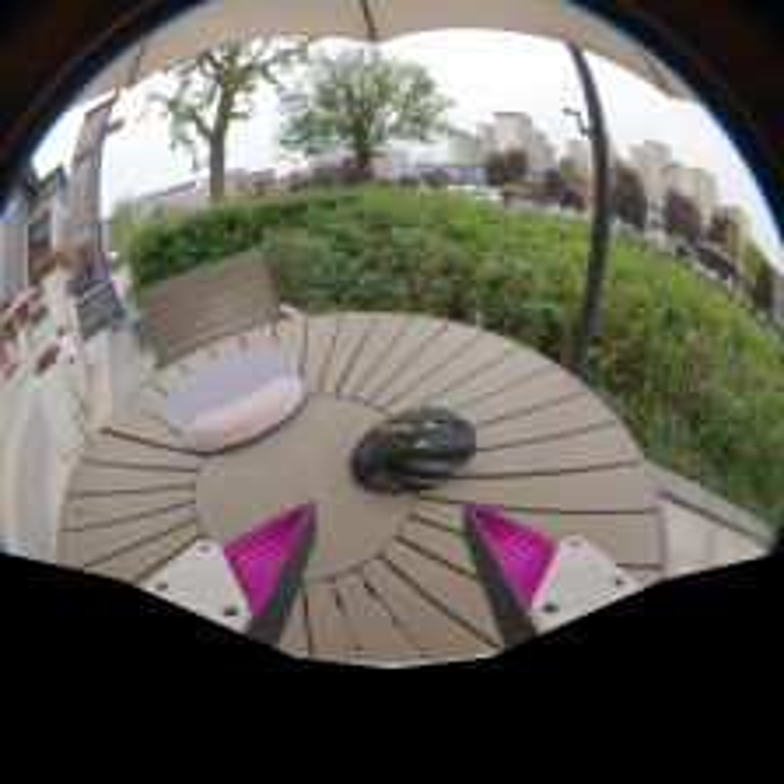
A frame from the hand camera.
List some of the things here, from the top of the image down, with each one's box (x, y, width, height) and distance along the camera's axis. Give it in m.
1. black metal pole: [567, 46, 42, 332], 0.659 m
2. brown slatted chair: [140, 248, 161, 123], 0.856 m
3. purple mouse pad: [164, 346, 144, 106], 0.394 m

